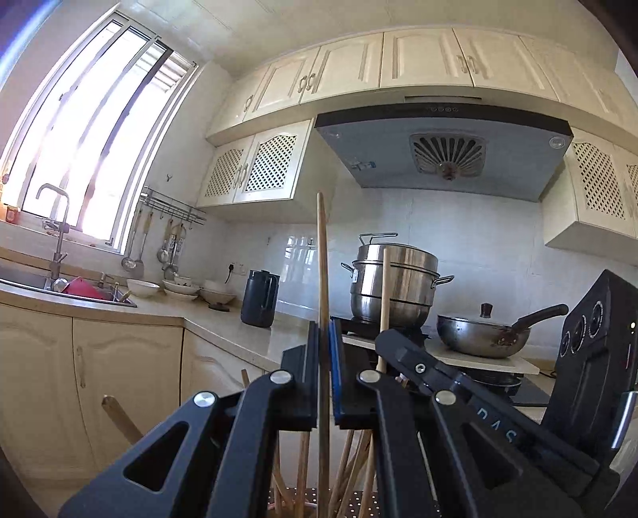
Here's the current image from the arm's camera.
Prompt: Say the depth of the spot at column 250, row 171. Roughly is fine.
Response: Close to 114 cm.

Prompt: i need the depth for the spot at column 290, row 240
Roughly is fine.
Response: It's 134 cm away.

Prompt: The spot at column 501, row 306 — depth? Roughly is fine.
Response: Maybe 79 cm.

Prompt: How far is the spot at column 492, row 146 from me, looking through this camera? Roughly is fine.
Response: I'd estimate 60 cm.

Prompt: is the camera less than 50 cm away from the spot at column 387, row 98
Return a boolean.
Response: false

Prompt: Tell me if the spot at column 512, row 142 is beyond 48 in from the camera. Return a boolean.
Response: false

